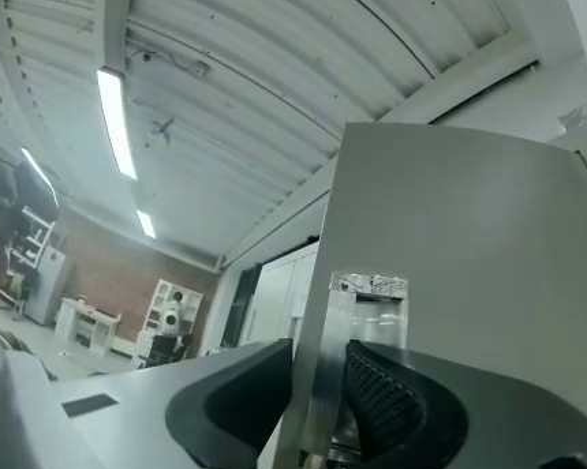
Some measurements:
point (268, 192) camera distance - 221.2 centimeters
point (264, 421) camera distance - 7.3 centimeters
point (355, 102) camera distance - 111.7 centimeters
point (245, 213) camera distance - 274.4 centimeters
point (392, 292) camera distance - 10.0 centimeters
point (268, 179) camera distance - 201.8 centimeters
